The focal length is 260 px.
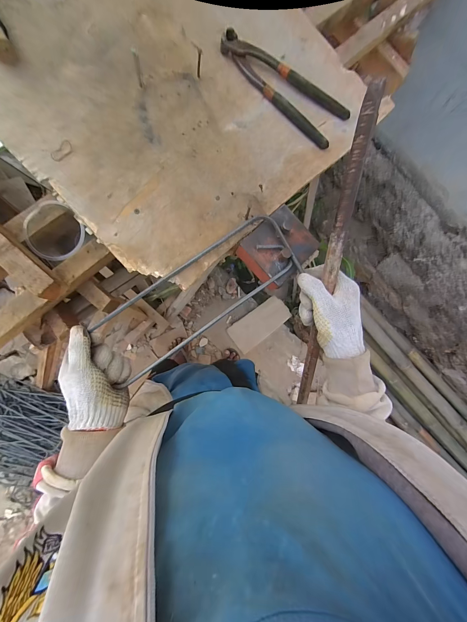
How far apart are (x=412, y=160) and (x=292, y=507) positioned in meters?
1.281

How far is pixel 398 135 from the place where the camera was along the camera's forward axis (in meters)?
0.974

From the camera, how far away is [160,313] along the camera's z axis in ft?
4.255

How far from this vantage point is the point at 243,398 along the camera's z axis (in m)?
0.342

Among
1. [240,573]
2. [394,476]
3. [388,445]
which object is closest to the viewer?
[240,573]

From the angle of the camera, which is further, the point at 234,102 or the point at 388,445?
the point at 234,102

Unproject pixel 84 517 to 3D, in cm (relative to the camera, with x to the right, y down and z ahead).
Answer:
(-9.4, 13.1, 16.6)

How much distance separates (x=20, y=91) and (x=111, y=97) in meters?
0.122

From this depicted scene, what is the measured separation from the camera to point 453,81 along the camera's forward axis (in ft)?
2.462

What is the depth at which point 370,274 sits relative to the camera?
60.56 inches

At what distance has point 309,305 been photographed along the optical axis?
1.267ft

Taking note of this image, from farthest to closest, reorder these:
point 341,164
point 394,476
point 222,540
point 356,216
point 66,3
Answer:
point 356,216, point 341,164, point 66,3, point 394,476, point 222,540

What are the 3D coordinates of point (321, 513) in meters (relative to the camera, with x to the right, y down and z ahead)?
(0.057, 0.133, 0.171)

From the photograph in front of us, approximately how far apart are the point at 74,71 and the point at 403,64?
0.700 m

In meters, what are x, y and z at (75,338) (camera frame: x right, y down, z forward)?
(-0.213, 0.037, 0.352)

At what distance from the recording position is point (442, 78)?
75.8cm

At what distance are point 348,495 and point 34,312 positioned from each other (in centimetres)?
49.4

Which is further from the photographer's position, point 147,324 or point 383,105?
point 147,324

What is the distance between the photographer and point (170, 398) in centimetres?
44.4

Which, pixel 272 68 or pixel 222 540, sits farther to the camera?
pixel 272 68

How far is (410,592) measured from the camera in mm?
138

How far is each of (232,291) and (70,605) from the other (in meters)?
1.306

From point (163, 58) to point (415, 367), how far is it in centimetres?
191.4
